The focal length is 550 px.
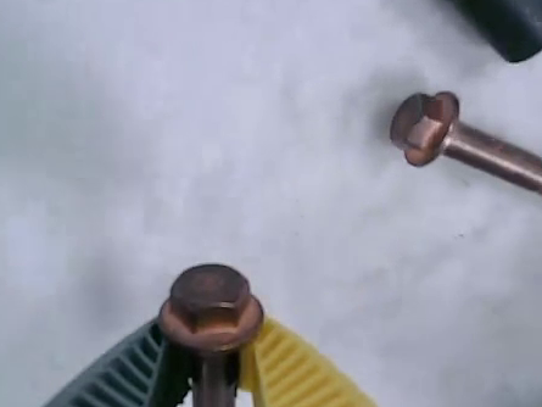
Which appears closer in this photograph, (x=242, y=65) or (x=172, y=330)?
(x=172, y=330)

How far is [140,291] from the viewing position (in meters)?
0.172

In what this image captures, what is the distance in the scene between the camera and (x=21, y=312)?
173 mm

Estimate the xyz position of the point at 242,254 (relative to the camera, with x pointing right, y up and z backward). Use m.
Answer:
(-0.009, -0.015, -0.168)

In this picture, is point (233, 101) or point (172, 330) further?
point (233, 101)

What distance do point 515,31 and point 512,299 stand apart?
89 mm

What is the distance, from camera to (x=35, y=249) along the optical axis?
0.534 feet

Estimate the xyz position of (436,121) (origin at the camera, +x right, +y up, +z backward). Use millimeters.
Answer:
(40, 20, -140)

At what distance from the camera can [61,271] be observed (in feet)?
0.548

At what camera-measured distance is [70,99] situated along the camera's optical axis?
0.142 m

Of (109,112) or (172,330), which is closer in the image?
(172,330)

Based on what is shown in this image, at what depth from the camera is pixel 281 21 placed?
0.136 meters

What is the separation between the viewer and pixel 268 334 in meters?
0.115

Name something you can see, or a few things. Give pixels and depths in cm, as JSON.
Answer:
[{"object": "copper bolt", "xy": [211, 360], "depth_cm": 11.0}]

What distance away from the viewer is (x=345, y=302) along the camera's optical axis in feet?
0.586

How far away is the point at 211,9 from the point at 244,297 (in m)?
0.069

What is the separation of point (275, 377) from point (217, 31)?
83 millimetres

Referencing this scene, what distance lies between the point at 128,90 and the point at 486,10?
0.086 meters
